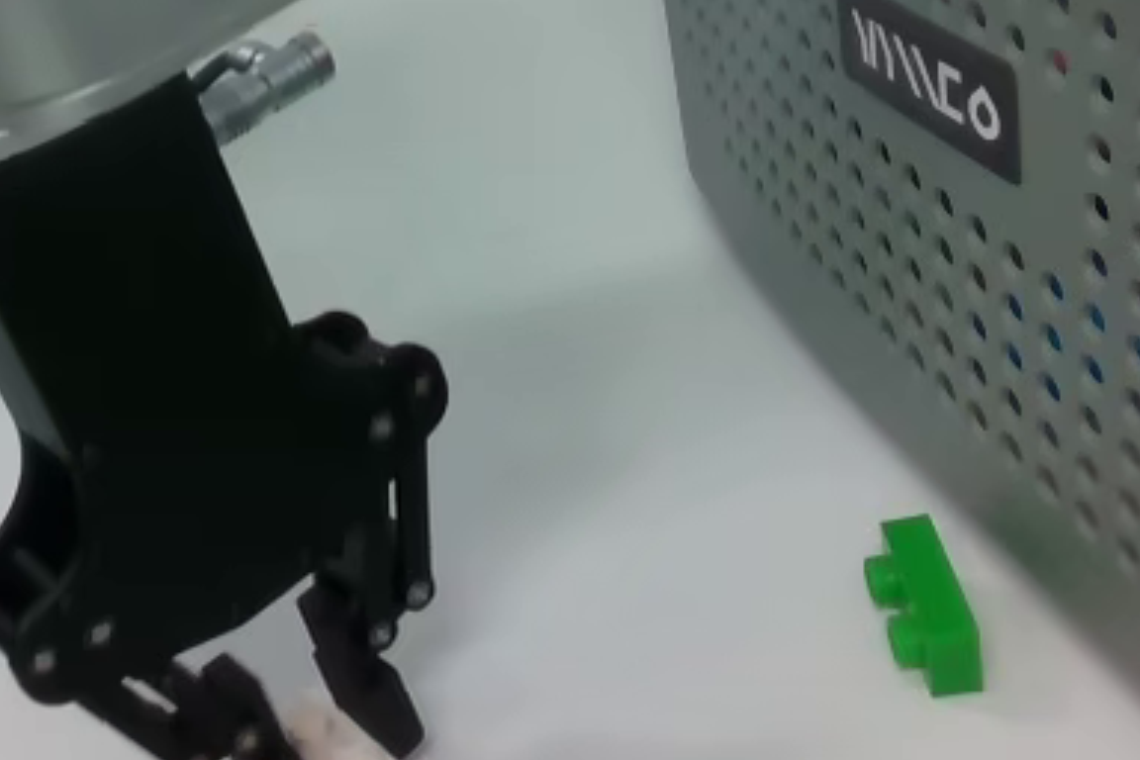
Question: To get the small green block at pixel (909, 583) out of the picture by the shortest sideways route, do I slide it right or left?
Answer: right

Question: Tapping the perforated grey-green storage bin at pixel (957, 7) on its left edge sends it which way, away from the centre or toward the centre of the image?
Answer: away from the centre

